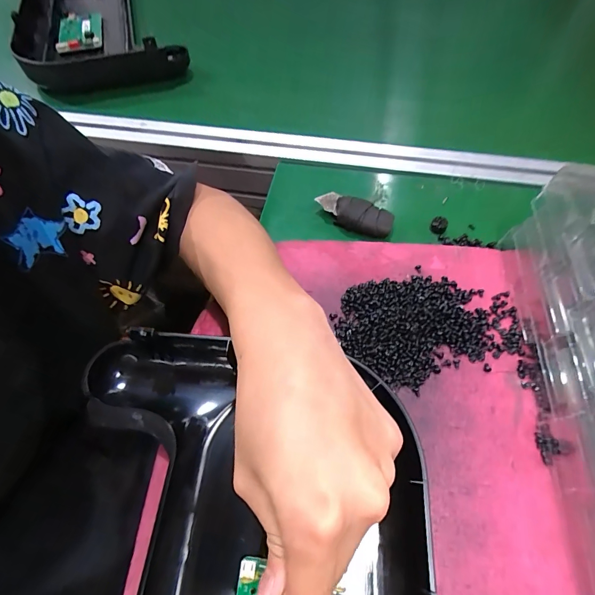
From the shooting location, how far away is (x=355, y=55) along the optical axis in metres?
0.55

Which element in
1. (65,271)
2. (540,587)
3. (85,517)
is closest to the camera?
(540,587)

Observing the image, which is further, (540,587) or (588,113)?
(588,113)

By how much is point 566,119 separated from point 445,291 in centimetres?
112.0

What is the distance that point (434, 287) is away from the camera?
0.29m

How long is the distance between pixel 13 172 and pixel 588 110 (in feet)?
4.31

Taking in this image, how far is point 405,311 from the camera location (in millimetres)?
274

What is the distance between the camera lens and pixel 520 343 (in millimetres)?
272

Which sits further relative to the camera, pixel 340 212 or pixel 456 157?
pixel 456 157

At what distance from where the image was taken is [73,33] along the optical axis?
55.5cm

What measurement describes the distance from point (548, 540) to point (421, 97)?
2.713ft

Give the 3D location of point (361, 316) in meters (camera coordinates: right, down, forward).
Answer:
(0.049, 0.014, 0.280)

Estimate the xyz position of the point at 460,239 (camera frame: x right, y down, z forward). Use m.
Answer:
(0.145, -0.052, 0.329)

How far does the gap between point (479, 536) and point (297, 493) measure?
0.467ft

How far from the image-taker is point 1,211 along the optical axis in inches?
9.10

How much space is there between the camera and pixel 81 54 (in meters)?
0.52

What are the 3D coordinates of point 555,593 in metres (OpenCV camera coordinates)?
(0.140, 0.160, 0.199)

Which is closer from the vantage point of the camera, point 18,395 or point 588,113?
point 18,395

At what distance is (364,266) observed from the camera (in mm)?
309

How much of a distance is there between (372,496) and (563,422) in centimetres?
17.3

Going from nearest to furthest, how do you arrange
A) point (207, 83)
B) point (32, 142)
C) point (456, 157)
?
point (32, 142)
point (456, 157)
point (207, 83)

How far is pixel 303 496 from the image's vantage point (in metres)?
0.14
